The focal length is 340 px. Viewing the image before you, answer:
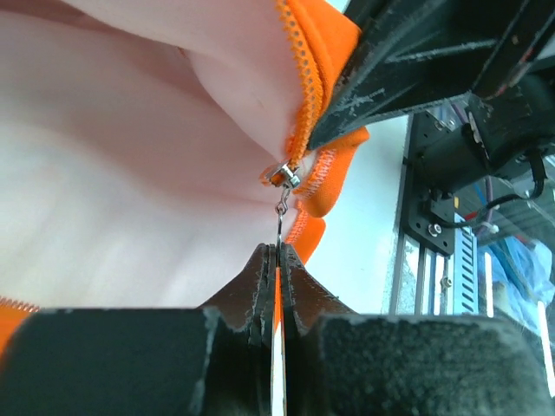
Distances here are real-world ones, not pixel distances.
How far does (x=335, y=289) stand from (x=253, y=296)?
7.42 inches

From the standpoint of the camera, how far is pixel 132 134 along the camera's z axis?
23.0 centimetres

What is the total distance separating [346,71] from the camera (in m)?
0.10

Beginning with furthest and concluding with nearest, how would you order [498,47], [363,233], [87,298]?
1. [363,233]
2. [87,298]
3. [498,47]

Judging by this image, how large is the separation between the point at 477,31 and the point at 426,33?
2.7cm

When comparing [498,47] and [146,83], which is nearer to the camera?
[498,47]

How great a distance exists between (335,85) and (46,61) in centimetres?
21.4

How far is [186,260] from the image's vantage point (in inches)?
8.50

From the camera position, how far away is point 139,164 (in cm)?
22.5

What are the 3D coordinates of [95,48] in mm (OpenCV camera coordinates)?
(-132, -118, 243)

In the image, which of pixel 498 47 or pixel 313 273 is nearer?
pixel 498 47

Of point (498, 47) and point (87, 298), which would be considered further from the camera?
point (87, 298)

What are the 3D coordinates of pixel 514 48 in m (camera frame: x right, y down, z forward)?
(0.088, -0.060, 0.125)

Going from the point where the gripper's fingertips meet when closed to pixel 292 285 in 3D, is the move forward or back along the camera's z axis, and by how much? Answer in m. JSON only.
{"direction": "back", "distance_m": 0.054}

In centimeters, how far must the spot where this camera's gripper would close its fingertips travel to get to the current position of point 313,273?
11.8

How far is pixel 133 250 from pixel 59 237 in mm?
39

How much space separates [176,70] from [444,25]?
21.2 cm

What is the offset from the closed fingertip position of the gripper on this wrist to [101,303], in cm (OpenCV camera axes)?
(-9.6, 3.2, 3.4)

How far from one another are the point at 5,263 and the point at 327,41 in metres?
0.18

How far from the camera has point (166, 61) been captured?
0.882 feet

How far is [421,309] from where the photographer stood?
0.30m

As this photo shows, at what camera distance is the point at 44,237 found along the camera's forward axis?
182 millimetres

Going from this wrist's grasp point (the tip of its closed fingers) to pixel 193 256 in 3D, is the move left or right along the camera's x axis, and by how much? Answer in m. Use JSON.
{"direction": "left", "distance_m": 0.054}

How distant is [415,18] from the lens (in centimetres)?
10.0

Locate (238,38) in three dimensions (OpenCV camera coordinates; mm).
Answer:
(-12, -54, 106)

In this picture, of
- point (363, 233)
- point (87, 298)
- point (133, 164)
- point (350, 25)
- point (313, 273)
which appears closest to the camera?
point (350, 25)

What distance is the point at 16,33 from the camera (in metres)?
0.22
